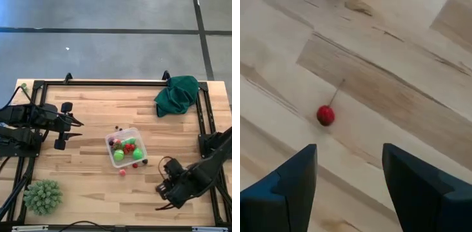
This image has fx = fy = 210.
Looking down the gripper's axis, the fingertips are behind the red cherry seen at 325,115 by 11.4 cm.
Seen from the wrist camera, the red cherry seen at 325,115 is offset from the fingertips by 1.6 cm to the left.
